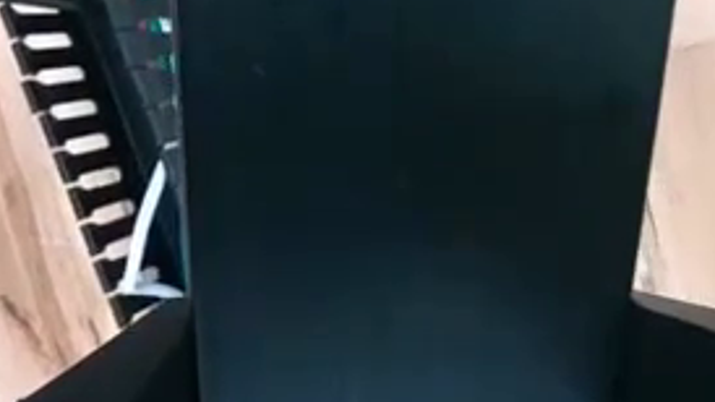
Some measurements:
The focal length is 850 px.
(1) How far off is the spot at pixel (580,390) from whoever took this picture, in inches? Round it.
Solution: approx. 4 inches
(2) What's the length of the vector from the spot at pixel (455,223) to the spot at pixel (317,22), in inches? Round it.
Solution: approx. 1 inch
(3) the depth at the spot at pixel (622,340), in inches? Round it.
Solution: approx. 4 inches
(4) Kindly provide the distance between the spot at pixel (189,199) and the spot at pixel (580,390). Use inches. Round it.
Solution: approx. 2 inches
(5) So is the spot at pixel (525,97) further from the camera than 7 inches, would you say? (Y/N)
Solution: N
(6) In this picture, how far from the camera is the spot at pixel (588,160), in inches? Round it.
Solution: approx. 3 inches
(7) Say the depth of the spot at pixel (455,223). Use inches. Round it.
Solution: approx. 3 inches
